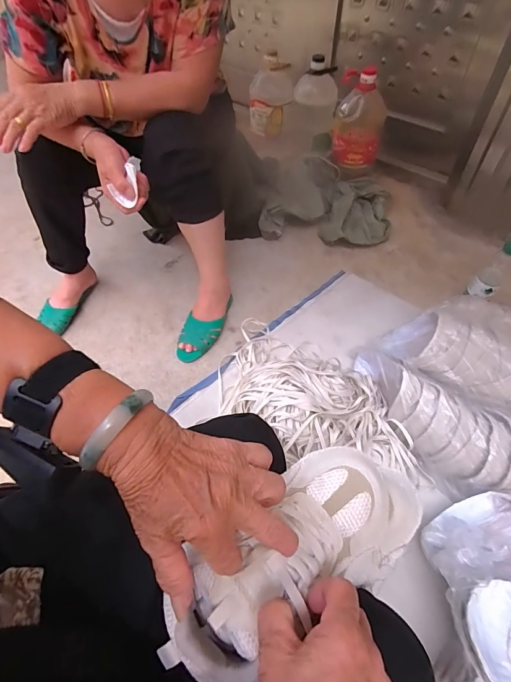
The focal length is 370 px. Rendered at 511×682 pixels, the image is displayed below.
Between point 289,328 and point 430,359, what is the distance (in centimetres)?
36.0

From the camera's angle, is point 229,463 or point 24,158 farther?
point 24,158

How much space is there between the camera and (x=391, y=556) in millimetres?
379

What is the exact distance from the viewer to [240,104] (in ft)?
5.230

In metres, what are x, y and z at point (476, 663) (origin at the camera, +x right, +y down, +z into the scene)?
(0.272, 0.397, 0.453)

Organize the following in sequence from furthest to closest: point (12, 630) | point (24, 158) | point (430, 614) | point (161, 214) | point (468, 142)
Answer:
point (468, 142)
point (161, 214)
point (24, 158)
point (430, 614)
point (12, 630)

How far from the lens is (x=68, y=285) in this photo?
0.978 meters

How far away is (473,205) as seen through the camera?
1.225 m

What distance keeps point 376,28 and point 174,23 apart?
0.918 meters

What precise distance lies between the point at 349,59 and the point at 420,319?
107.5 centimetres

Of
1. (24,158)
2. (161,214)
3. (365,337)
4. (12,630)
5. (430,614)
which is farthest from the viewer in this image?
(161,214)

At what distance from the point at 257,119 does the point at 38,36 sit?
0.867m

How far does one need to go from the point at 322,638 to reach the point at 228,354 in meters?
0.730

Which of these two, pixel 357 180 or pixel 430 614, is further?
pixel 357 180

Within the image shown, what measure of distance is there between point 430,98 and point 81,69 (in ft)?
3.590

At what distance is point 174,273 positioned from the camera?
1114 mm

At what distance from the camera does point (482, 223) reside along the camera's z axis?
3.967 ft

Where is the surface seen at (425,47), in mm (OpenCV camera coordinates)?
(527, -909, 1141)

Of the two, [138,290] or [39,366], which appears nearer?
[39,366]

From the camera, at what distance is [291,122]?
1340 mm

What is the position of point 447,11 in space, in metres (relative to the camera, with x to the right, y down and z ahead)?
(0.548, -0.940, 1.049)

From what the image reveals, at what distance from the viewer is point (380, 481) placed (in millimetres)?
344

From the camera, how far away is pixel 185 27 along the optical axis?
25.11 inches
